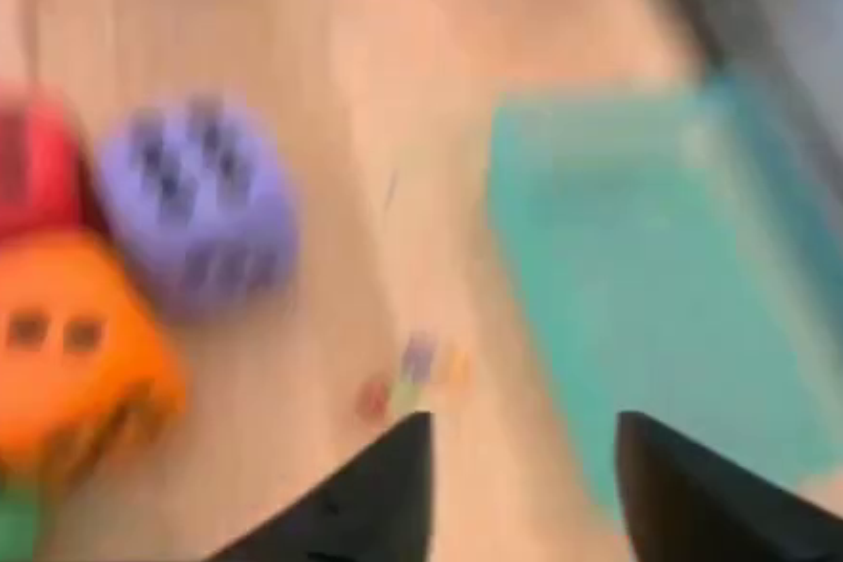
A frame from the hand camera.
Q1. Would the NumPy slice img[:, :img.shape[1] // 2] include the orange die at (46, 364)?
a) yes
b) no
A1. a

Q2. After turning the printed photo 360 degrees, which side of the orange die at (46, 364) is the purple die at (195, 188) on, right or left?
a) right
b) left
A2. a

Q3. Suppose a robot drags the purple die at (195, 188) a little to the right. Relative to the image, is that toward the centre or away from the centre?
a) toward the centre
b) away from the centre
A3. a

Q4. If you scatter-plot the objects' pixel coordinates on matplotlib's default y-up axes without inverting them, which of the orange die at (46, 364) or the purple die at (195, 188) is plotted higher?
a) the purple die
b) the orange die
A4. b

